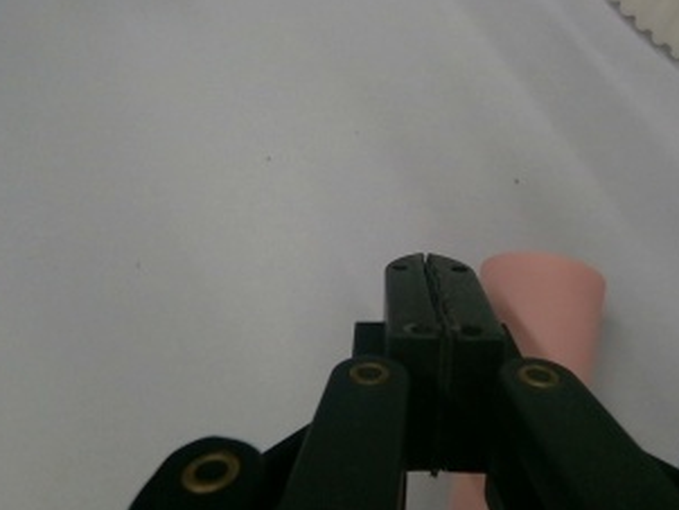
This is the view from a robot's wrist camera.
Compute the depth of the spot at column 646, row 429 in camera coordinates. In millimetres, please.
~119 mm

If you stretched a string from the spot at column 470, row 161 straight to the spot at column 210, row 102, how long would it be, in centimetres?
~9 cm

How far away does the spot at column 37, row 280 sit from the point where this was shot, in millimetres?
~157 mm

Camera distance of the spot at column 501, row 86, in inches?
~6 in

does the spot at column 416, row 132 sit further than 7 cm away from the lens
yes

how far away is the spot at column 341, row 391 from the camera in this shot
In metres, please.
~0.07 m

